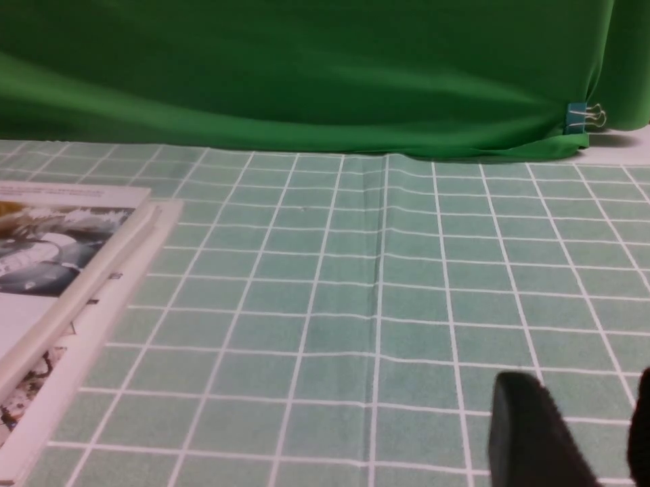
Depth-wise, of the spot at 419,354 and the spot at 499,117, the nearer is the spot at 419,354.
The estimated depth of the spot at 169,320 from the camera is 39.5 cm.
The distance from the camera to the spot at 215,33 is 58.9 cm.
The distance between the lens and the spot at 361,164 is 59.1 cm.
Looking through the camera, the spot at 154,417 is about 32.6 cm away.
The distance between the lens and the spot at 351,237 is 47.9 cm.
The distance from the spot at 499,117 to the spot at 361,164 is 14.6 cm.
